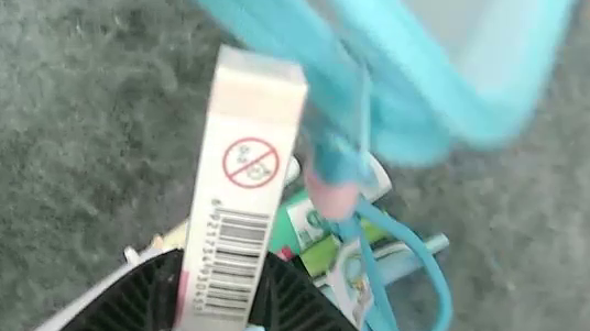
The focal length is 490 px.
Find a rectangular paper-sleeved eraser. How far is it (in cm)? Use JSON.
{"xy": [255, 143], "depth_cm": 9.8}
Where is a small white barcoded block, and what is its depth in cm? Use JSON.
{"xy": [240, 221], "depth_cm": 10.8}
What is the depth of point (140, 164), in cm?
20.1
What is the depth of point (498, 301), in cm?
22.2
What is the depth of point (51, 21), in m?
0.190
